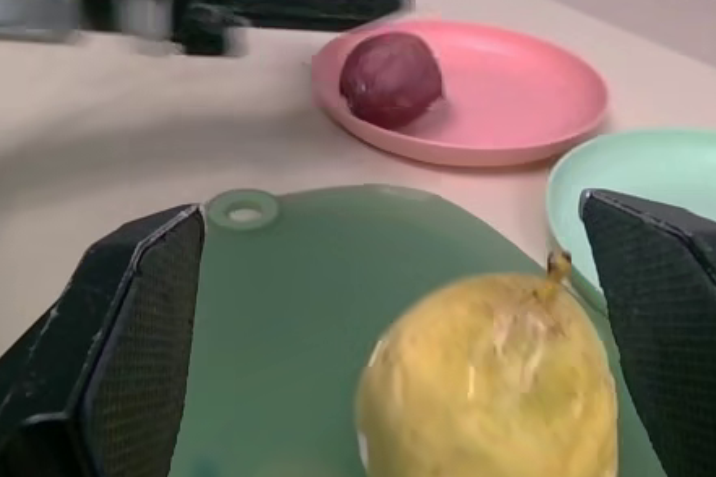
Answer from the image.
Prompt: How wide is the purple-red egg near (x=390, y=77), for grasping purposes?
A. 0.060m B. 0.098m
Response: A

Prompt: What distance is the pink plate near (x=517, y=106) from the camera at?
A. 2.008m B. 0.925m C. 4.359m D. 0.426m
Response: D

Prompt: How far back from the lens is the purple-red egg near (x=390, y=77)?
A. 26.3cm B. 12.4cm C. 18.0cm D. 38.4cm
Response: D

